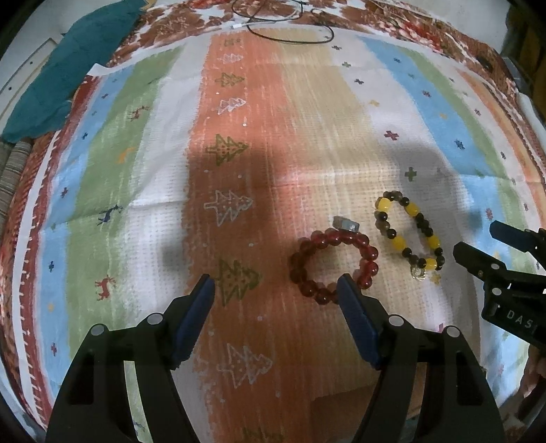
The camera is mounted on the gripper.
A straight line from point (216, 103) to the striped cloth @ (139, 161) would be 11.7 centimeters long.
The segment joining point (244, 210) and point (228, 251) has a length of 3.8 centimeters.
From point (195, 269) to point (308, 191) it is 12.0 centimeters.
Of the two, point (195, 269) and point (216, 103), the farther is point (216, 103).
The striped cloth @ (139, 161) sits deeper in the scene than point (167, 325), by 13.6 centimeters.
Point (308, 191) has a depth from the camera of 19.2 centimeters.
